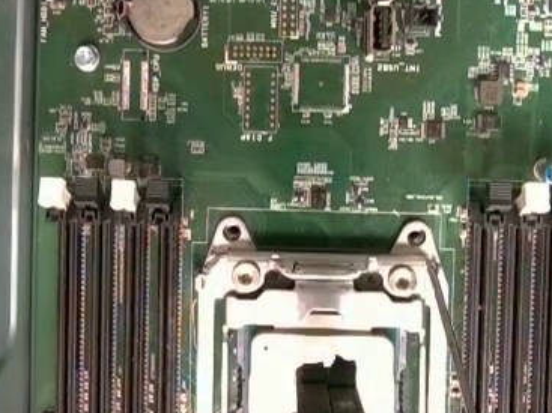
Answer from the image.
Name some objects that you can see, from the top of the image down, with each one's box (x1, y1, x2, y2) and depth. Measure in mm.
- silver screw: [74, 44, 101, 72], 182 mm
- silver screw: [232, 261, 260, 291], 177 mm
- silver screw: [388, 266, 417, 293], 175 mm

